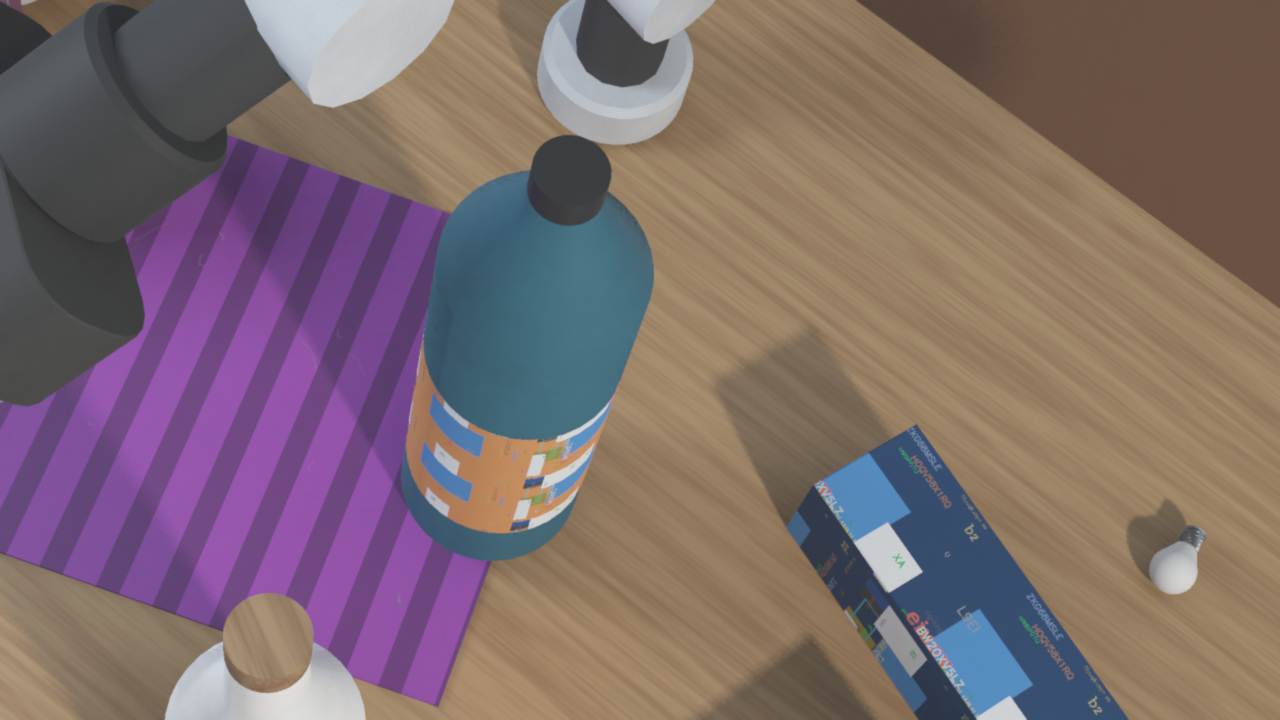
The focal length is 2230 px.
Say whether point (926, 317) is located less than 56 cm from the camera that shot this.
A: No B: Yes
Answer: A
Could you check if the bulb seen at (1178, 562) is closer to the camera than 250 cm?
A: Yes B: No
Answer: A
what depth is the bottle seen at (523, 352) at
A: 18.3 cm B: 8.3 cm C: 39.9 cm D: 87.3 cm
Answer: D
